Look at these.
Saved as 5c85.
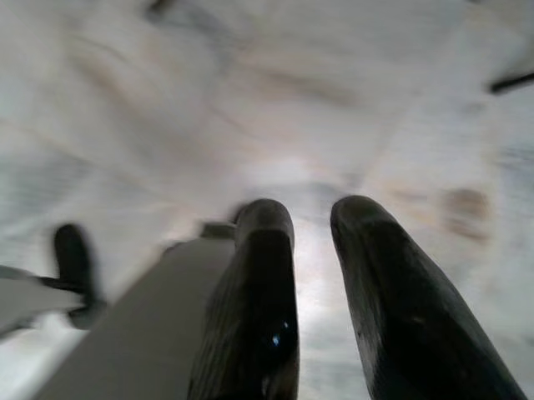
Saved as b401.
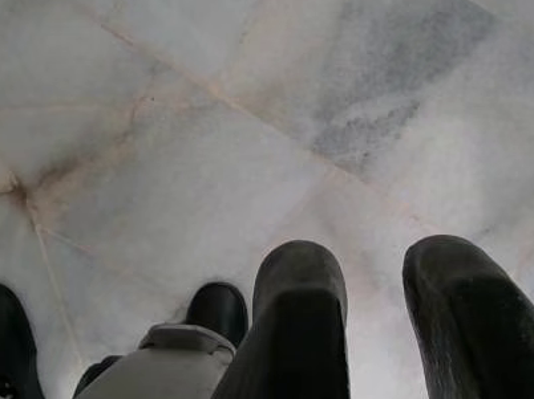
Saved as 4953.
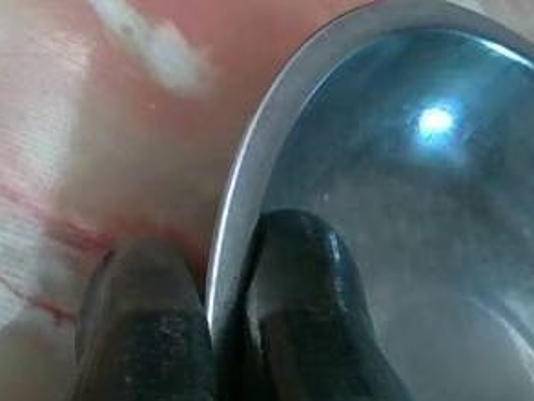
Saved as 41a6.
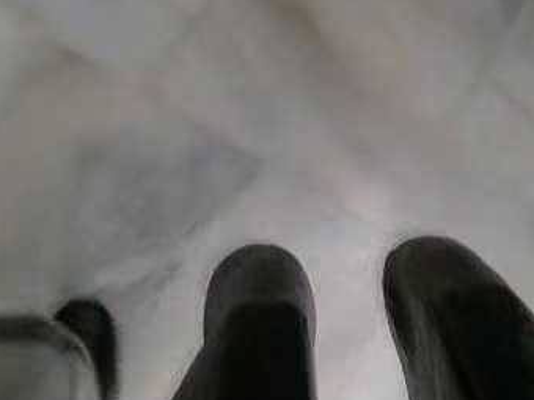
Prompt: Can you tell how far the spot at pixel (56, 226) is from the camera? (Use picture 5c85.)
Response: ~61.9 centimetres

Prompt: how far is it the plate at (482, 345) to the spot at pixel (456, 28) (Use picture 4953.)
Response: ~7.1 centimetres

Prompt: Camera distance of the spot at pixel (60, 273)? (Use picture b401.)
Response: ~64.1 centimetres

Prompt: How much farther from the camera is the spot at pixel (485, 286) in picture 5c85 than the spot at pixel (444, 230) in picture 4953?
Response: 46.8 centimetres

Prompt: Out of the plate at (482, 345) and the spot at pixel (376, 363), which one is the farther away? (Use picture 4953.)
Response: The plate at (482, 345)

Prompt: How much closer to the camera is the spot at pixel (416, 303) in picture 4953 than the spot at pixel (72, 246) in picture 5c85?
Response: 44.2 centimetres

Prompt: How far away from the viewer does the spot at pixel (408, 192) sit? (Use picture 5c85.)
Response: ~62.1 centimetres

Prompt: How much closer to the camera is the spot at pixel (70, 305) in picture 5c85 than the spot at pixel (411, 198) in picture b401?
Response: 9.1 centimetres

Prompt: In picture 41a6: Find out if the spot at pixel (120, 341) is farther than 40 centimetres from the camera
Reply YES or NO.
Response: YES

